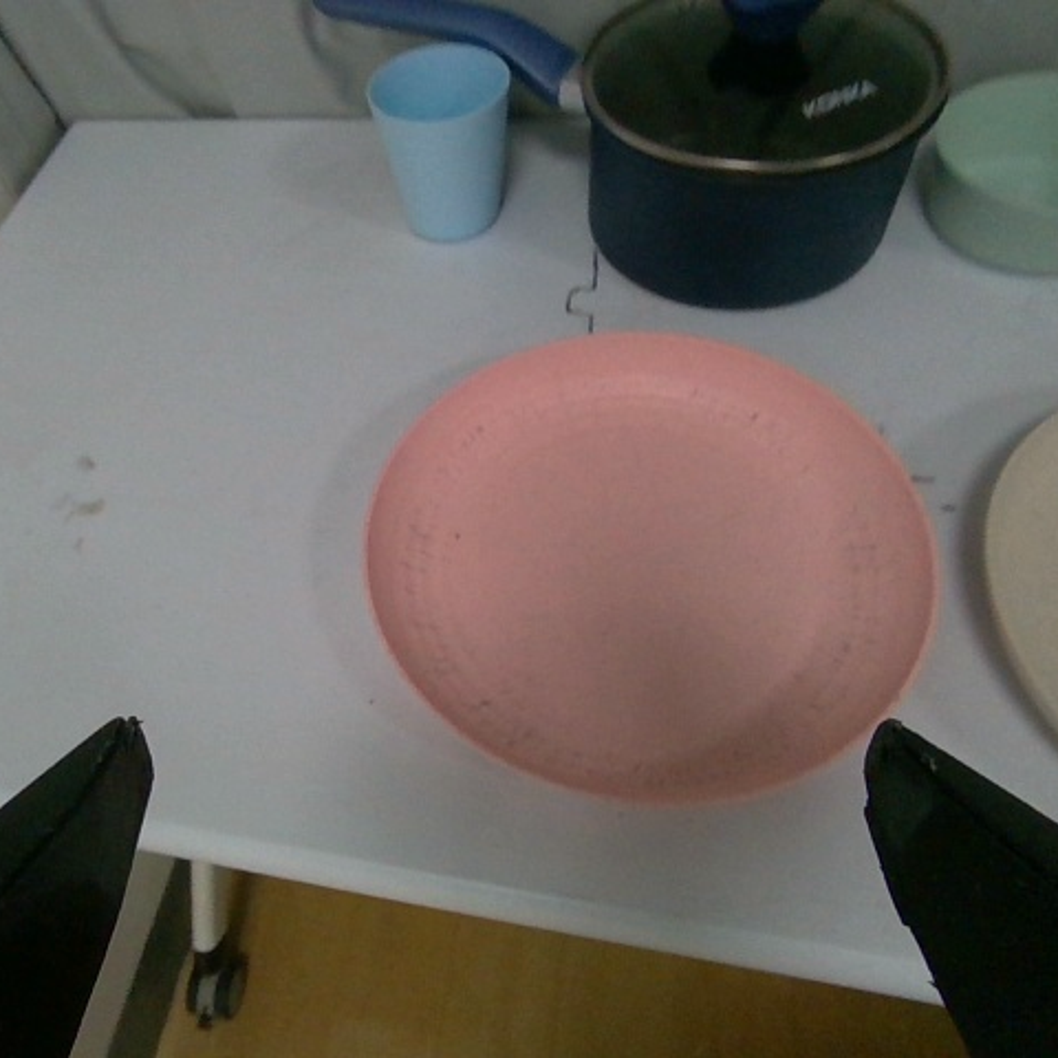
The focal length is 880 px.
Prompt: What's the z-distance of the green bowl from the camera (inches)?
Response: 19.0

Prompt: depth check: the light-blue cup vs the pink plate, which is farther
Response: light-blue cup

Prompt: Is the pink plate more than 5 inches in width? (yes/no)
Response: Yes.

